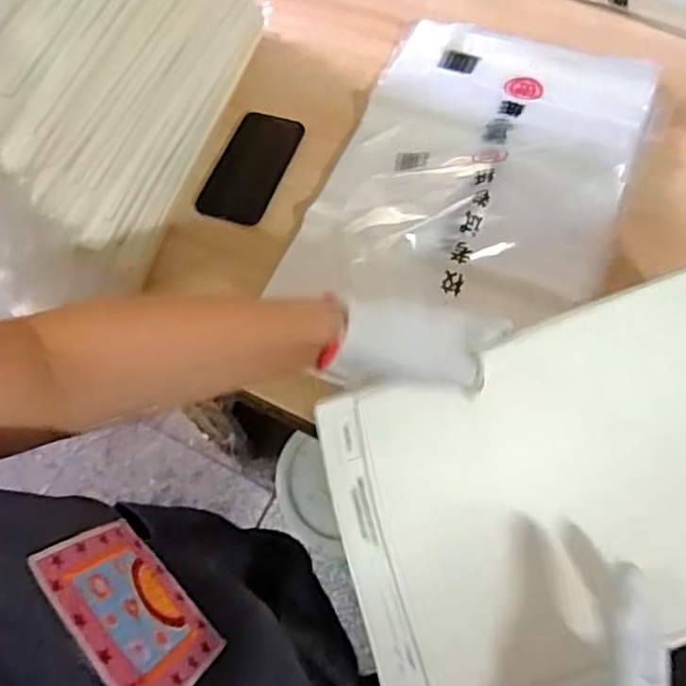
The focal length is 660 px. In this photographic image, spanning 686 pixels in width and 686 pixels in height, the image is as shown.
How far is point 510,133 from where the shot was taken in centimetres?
68.1

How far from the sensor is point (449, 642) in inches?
19.34

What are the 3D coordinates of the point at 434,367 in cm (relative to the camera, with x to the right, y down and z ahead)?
(5.9, 1.4, 42.7)

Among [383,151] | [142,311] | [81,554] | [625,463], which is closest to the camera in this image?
[81,554]

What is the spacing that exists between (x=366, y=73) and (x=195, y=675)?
688mm

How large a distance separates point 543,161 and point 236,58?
14.08 inches

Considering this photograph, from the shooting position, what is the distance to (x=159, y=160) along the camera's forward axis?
633 millimetres

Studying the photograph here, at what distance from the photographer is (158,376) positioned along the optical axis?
0.427 metres

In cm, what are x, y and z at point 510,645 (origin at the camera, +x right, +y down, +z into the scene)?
(11.8, 21.1, 48.7)

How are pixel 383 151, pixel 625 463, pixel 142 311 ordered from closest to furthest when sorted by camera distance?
pixel 142 311 < pixel 625 463 < pixel 383 151

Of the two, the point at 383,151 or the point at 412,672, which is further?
the point at 383,151

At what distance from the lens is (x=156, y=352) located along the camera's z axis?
1.384 feet

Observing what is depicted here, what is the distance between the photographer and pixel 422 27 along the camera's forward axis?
2.611 feet

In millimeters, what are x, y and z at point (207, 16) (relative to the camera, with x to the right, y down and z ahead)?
(-134, -321, 621)

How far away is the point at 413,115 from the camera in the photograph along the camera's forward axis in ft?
2.407

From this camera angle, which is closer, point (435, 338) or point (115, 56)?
point (435, 338)

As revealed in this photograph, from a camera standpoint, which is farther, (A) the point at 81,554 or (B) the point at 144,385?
(B) the point at 144,385

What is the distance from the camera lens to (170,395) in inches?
17.12

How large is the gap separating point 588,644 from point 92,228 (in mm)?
509

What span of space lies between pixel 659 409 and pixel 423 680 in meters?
0.266

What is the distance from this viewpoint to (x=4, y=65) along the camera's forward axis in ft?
1.373

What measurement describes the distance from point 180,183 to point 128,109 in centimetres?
12.3

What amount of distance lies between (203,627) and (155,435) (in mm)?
1195
